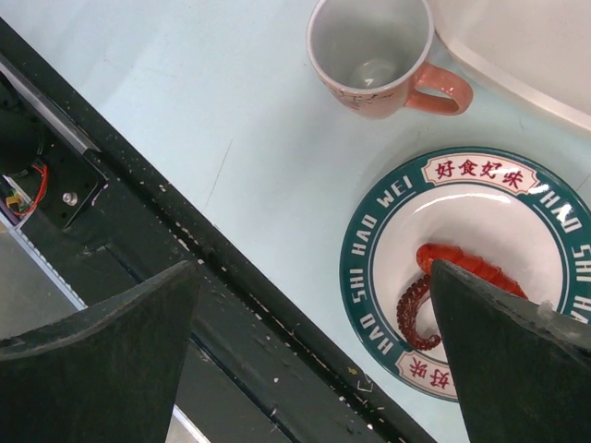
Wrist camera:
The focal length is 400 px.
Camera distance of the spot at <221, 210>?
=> Approx. 383 mm.
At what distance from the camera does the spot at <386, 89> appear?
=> Approx. 250 mm.
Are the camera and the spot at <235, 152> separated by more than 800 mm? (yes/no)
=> No.
